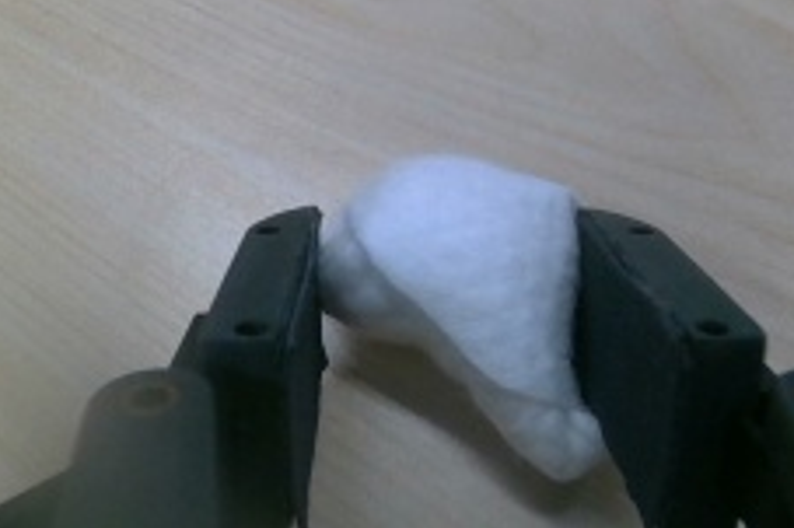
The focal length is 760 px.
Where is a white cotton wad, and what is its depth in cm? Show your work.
Position in the image: (449, 243)
Edges: (442, 366), (573, 193)
Apparent size = √((573 - 442)² + (366 - 193)²) = 217 px
Physical size ≈ 2.6 cm
Distance from the camera = focal length × physical size / apparent size = 760 × 2.6 / 217 = 9.1 cm
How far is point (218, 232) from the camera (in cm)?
12.9
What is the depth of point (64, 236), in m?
0.133
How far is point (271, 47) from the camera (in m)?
0.148
